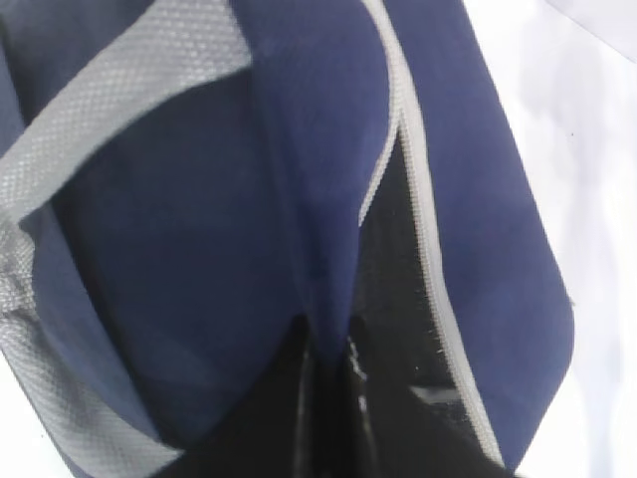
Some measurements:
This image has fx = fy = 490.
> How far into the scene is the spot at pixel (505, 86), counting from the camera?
51.1 cm
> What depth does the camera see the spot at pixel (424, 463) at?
6.8 cm
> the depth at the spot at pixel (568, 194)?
54.7 cm
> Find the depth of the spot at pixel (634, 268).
60.7 cm
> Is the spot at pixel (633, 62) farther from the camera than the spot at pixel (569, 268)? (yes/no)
yes
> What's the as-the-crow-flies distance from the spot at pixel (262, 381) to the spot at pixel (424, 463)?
3.7 cm
